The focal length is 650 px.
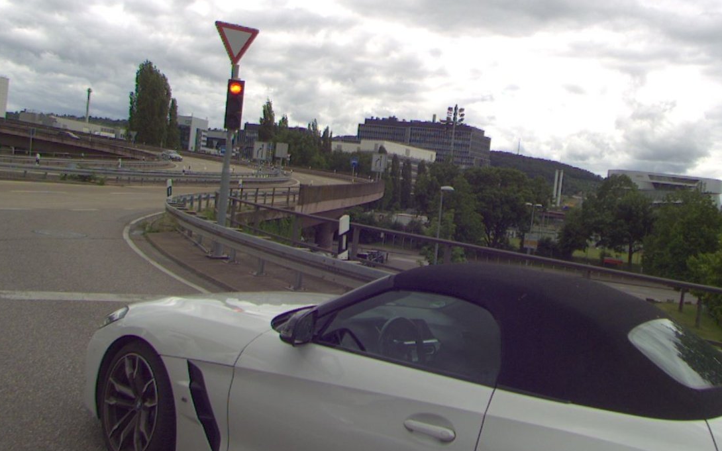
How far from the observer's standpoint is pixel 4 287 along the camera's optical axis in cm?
804

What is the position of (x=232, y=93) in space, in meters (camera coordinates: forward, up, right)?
(12.24, 2.36, -2.33)

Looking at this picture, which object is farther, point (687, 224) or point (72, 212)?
point (687, 224)

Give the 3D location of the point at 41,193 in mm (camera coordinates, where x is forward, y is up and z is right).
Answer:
(27357, 1271, -12773)

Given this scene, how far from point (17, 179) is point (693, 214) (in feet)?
154

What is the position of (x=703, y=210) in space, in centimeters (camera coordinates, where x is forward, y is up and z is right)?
(5001, 113, 2728)

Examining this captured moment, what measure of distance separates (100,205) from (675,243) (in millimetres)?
42390

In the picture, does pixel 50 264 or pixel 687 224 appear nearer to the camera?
pixel 50 264

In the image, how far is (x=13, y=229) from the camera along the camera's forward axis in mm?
14309

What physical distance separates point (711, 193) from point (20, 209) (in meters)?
48.6

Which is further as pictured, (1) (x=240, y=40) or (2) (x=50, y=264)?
(1) (x=240, y=40)

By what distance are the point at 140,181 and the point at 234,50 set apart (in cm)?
3339

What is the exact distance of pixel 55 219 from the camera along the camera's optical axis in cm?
1776

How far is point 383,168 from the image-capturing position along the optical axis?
200ft

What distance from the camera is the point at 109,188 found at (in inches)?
1411

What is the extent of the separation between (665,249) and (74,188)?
47623mm

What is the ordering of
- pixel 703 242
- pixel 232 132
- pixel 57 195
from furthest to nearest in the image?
pixel 703 242
pixel 57 195
pixel 232 132

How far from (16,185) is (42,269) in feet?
74.0

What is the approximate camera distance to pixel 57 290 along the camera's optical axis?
26.9ft

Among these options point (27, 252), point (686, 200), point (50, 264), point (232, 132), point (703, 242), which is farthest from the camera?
point (686, 200)

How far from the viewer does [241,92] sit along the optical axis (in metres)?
12.3

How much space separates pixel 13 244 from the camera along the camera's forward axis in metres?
12.0

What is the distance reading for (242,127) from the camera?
1242cm
